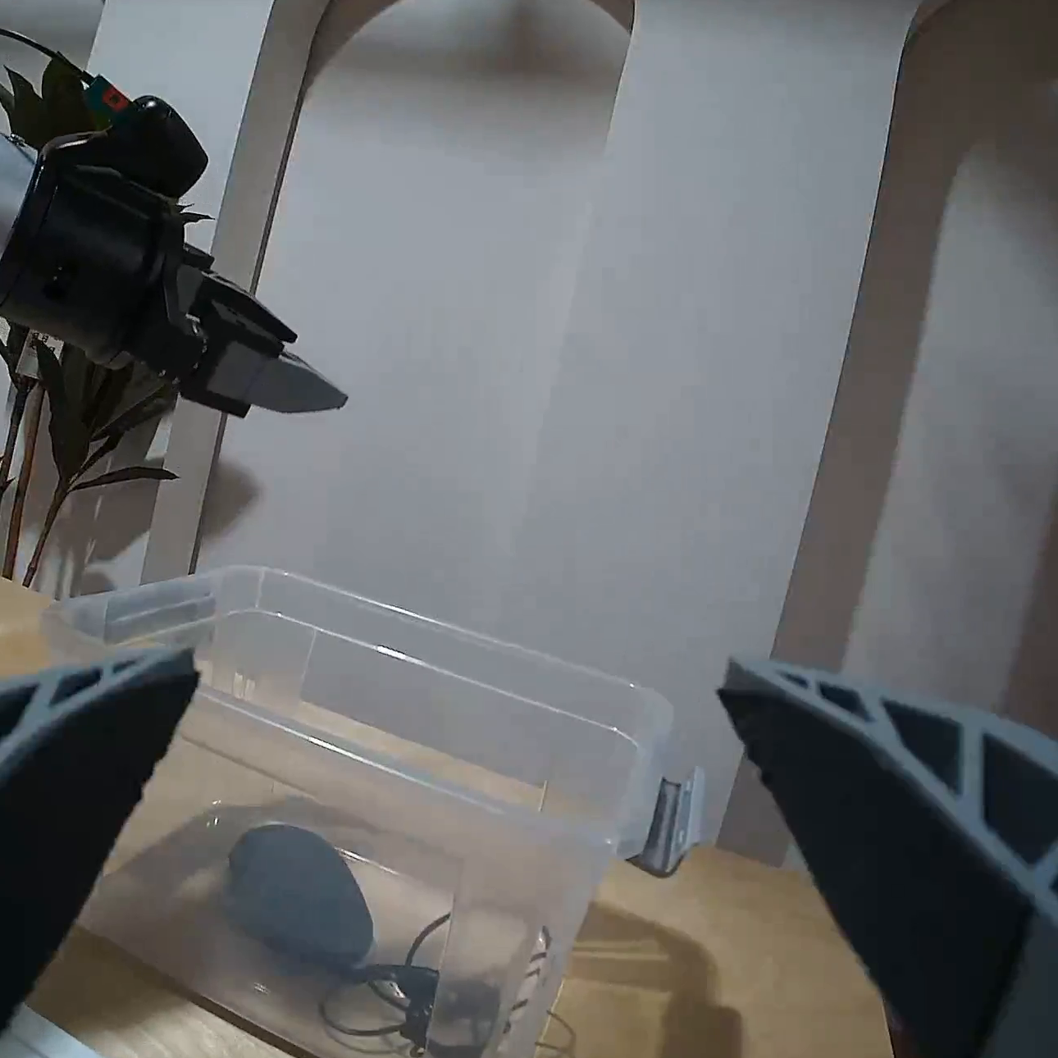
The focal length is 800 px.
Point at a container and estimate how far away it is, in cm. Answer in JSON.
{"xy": [459, 796], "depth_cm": 28.1}
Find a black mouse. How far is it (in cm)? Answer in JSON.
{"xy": [292, 892], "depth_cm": 31.5}
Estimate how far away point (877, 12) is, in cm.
134.5
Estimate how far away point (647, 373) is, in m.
1.442
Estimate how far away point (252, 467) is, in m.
1.878
